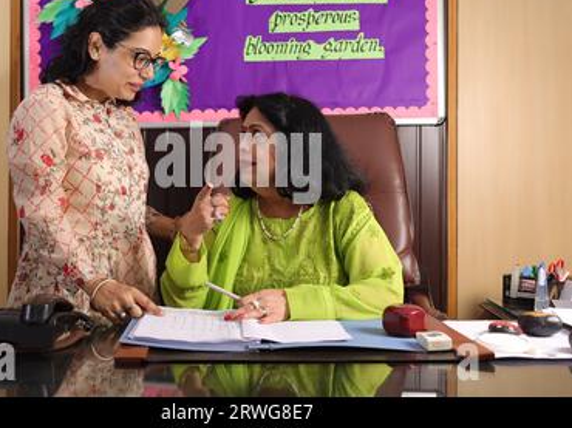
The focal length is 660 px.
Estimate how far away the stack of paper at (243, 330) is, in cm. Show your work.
Endpoints: (136, 321), (350, 338)
Actual size ~ 35.5 cm
Size in the image = sqrt((350 - 136)**2 + (338 - 321)**2) = 215 px
Depth = focal length * actual size / size in the image = 660 * 35.5 / 215 = 109.0 cm
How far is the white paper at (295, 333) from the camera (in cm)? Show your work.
Endpoints: (241, 332), (348, 333)
Actual size ~ 17.7 cm
Size in the image = sqrt((348 - 241)**2 + (333 - 332)**2) = 107 px
Depth = focal length * actual size / size in the image = 660 * 17.7 / 107 = 109.2 cm
